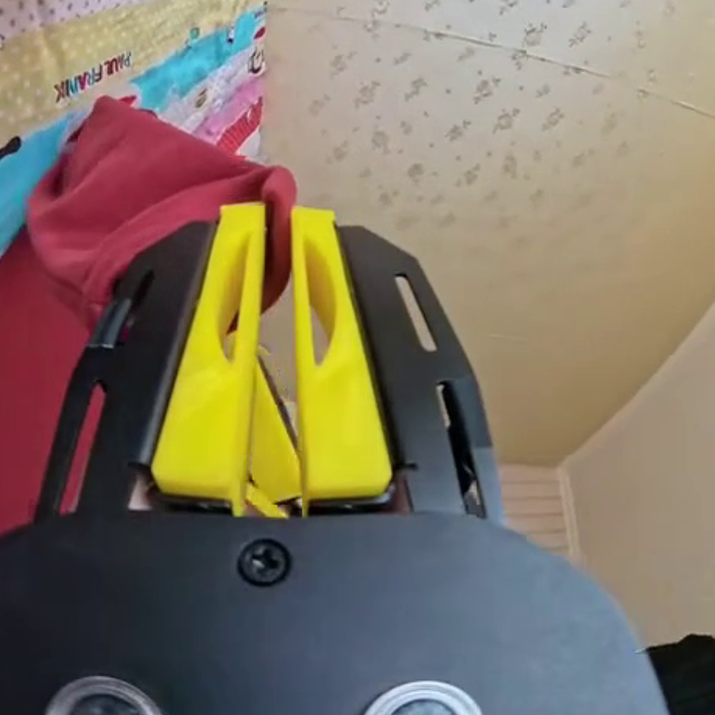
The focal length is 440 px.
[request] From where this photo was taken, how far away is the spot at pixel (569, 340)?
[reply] 232.3 cm
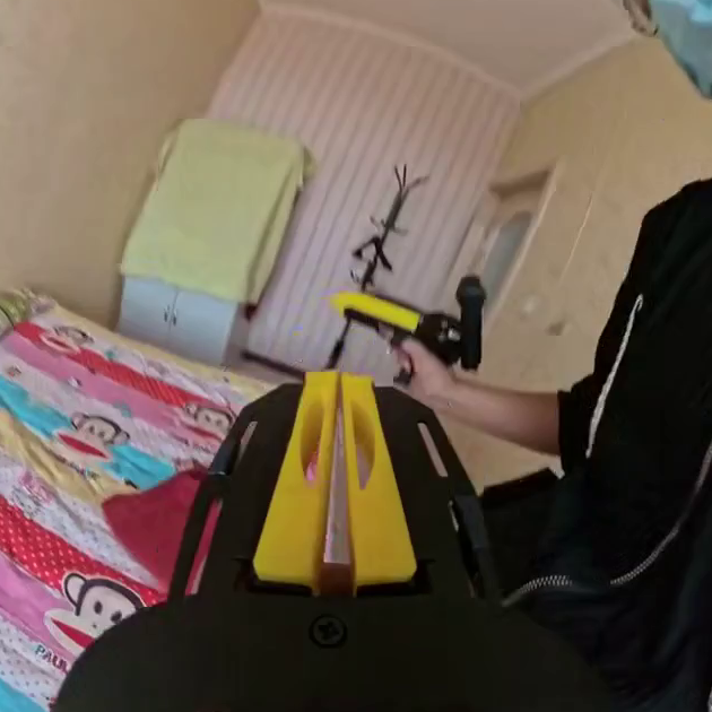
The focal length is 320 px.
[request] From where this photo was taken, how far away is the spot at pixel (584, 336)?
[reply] 104.6 cm
